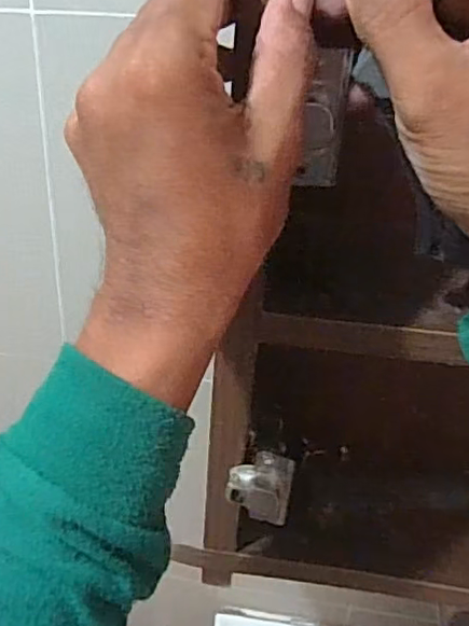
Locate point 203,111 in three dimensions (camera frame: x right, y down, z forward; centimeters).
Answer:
(-1.1, -6.9, 21.0)

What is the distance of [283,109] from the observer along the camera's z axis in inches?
9.27

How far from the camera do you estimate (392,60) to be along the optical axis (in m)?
0.228

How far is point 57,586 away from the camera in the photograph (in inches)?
8.58

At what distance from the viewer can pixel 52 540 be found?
0.709 ft

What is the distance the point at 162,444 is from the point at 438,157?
0.144 m

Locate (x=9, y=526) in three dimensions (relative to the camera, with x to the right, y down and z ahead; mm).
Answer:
(-80, 75, 217)

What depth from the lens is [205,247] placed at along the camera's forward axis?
22.3 cm

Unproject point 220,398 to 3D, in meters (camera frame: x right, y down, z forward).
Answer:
(-0.011, 0.051, 0.384)

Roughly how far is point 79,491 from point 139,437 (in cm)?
2.8

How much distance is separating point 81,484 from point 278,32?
0.599 feet

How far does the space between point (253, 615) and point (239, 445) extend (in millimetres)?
424

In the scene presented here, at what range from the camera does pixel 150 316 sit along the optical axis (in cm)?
23.1

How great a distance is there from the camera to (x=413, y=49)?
0.222 meters

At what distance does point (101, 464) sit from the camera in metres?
0.222

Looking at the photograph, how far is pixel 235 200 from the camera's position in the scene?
0.736 feet

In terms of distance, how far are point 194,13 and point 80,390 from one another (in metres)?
0.141

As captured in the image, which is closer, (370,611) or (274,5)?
(274,5)

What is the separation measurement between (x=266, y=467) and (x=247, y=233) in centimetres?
21.6
